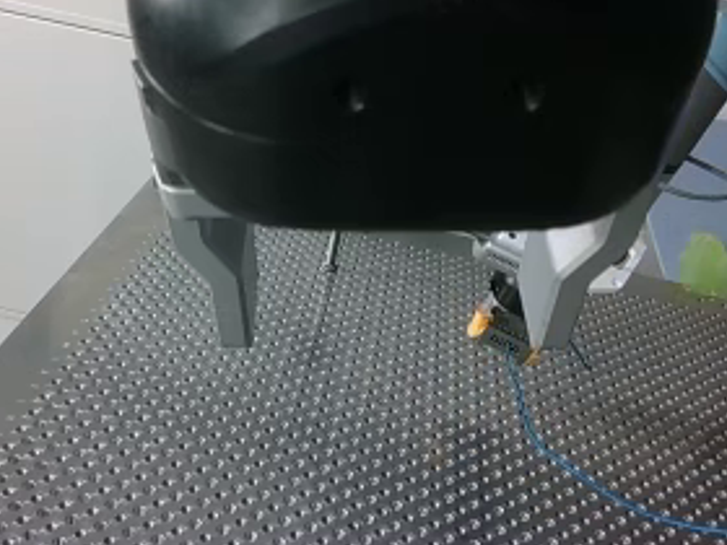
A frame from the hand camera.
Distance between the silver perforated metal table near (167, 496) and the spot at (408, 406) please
Somewhere around 23.6 centimeters.
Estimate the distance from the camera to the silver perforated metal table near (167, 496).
I'd estimate 56.0 centimeters.
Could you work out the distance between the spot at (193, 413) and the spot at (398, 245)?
approx 40.4 centimeters
